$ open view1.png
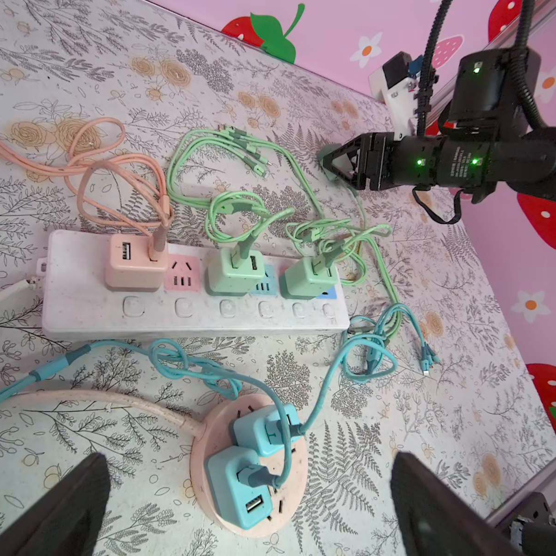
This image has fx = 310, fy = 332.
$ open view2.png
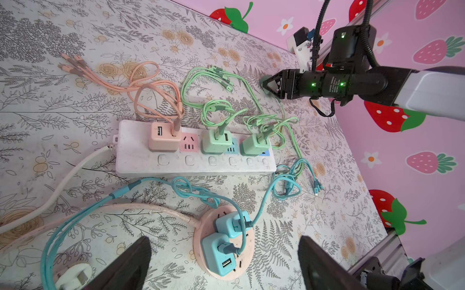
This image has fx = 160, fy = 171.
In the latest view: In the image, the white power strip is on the left.
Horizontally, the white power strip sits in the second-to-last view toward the left.
